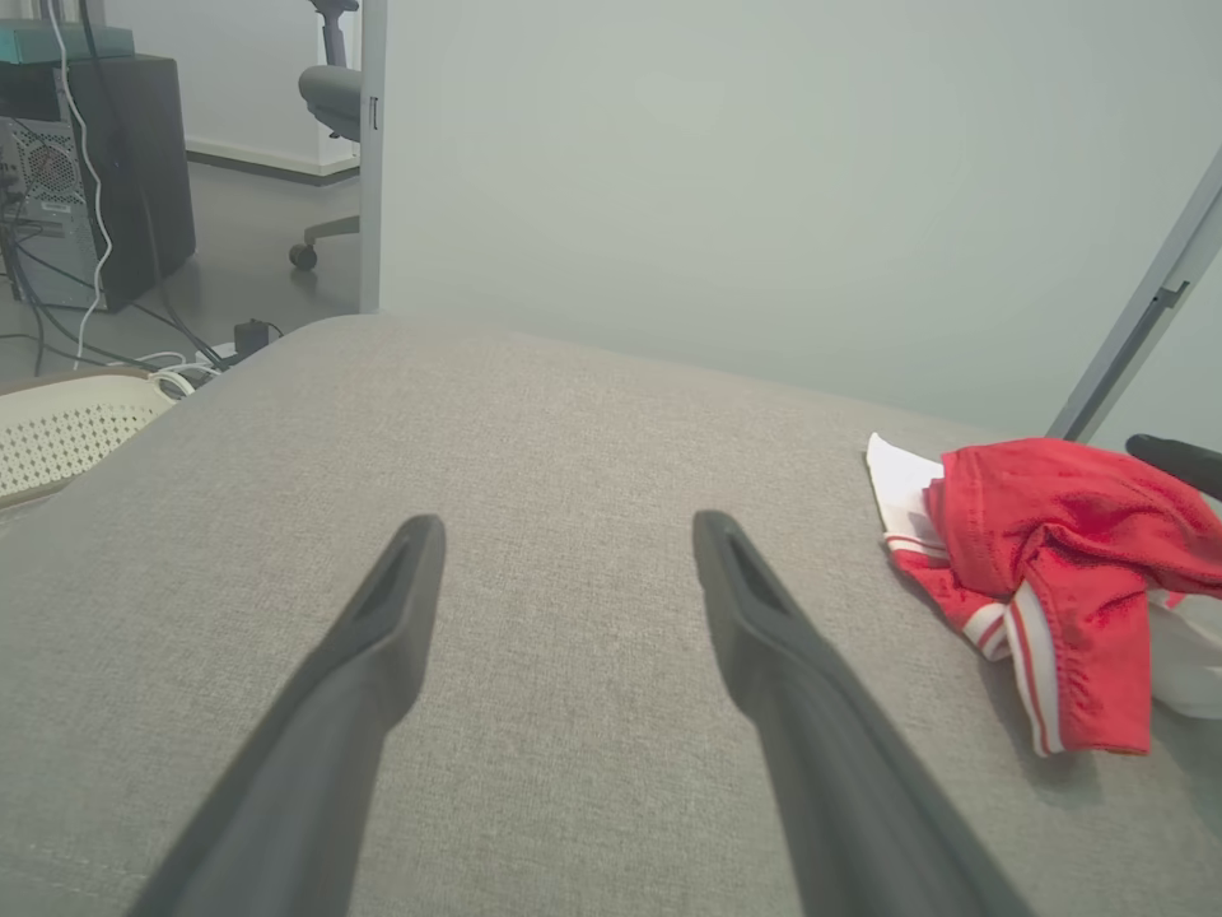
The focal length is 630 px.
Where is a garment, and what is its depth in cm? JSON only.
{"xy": [1063, 530], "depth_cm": 27.9}
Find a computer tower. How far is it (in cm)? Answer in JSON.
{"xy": [27, 135], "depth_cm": 100.6}
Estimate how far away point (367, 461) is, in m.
0.34
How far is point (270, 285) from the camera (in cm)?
161.4
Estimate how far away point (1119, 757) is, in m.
0.26
